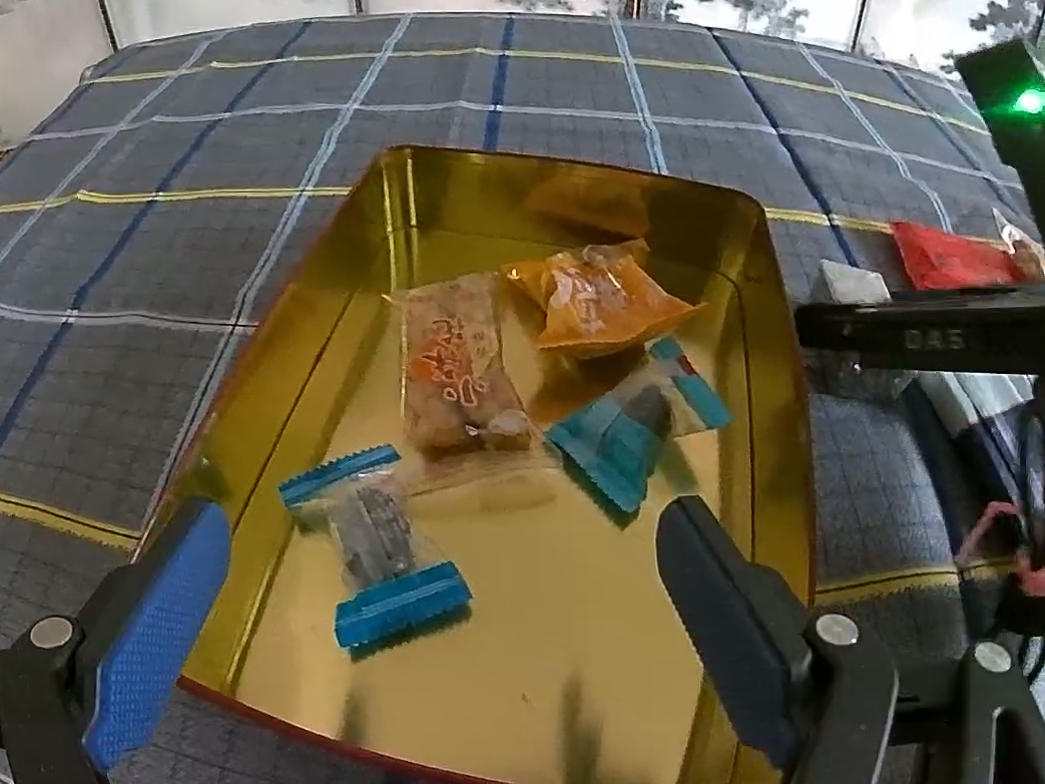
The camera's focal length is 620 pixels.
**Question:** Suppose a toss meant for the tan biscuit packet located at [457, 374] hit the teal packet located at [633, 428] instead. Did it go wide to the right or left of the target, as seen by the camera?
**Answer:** right

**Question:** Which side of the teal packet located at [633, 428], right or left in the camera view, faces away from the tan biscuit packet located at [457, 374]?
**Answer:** right

